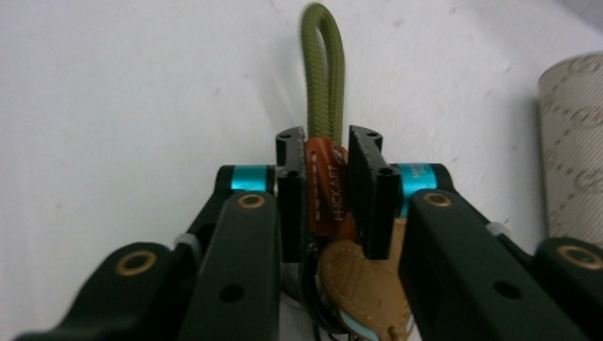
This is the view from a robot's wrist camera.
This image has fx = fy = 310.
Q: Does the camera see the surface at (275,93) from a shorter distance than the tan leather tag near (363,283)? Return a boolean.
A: False
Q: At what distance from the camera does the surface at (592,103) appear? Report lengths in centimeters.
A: 10 centimeters.
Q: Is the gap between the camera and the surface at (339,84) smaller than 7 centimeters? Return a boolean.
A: False
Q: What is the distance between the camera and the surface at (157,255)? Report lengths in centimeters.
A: 6 centimeters.
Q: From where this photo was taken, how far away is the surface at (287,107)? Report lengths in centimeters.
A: 13 centimeters.
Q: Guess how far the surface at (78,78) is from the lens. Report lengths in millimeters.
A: 130 millimeters.
